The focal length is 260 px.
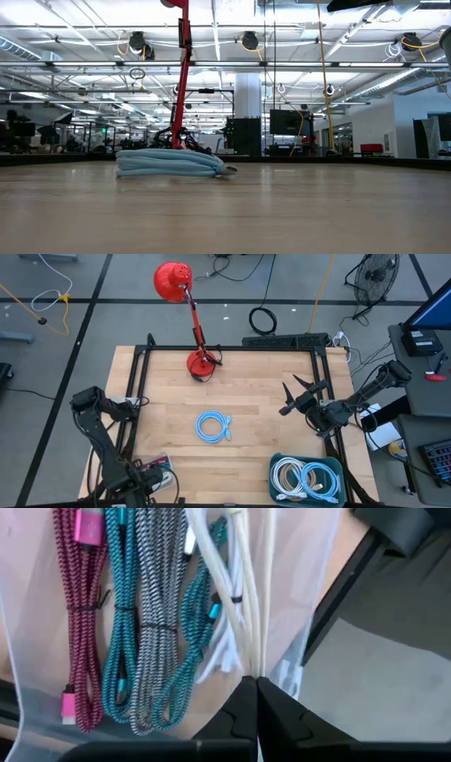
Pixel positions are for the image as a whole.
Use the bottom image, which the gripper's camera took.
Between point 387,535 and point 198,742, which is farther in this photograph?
point 387,535

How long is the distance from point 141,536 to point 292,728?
0.458 feet

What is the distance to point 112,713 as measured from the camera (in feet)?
0.632

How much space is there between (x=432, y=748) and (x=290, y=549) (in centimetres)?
17.6

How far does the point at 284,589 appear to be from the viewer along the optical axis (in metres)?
0.199

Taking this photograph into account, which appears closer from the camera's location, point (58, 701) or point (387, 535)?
point (387, 535)

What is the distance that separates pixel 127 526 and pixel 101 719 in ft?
0.493

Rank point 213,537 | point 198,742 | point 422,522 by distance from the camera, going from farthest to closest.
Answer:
point 422,522 → point 213,537 → point 198,742

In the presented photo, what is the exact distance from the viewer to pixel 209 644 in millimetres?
185

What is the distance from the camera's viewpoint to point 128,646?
179 mm

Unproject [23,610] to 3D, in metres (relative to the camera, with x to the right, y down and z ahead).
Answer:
(-0.146, -0.017, 0.187)

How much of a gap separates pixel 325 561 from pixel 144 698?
0.561ft

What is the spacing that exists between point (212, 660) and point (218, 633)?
0.022m

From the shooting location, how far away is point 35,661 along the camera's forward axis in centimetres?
20.2

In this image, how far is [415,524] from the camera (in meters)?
0.175

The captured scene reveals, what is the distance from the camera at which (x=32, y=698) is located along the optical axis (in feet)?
0.675

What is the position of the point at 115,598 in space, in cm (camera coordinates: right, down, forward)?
(-7.2, -2.4, 16.9)

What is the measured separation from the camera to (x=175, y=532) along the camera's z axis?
15.9 cm

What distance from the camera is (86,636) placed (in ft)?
0.596

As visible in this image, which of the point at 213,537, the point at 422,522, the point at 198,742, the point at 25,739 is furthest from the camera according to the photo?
the point at 25,739

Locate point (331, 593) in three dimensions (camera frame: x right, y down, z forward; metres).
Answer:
(0.083, -0.033, 0.201)

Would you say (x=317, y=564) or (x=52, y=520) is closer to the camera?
(x=52, y=520)

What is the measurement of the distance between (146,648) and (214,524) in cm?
9.2
